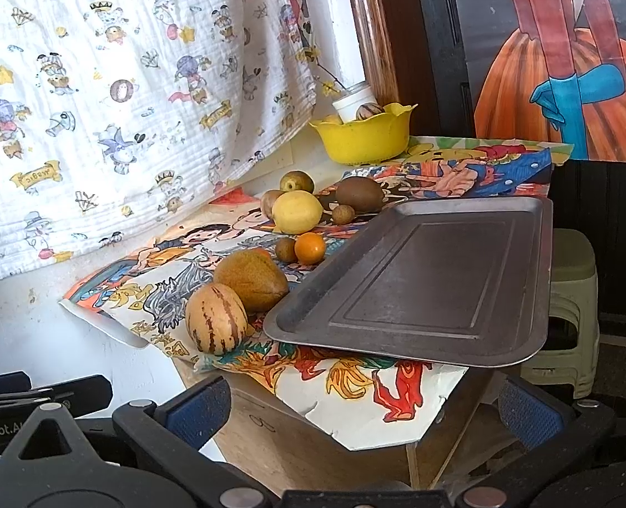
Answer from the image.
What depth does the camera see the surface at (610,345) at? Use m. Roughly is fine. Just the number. 0.96
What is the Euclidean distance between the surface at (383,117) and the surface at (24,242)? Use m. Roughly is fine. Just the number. 0.62
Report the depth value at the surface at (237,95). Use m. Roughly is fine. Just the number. 0.67
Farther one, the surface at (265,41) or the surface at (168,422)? surface at (265,41)
